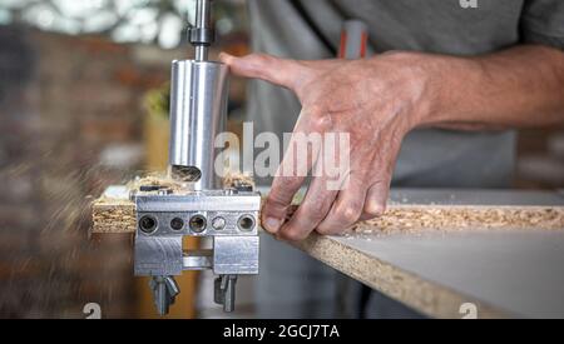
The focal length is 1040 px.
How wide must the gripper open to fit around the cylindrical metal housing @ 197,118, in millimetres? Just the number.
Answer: 35
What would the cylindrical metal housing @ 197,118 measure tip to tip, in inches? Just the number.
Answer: 3.2
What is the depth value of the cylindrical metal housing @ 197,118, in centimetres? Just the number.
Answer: 66.5
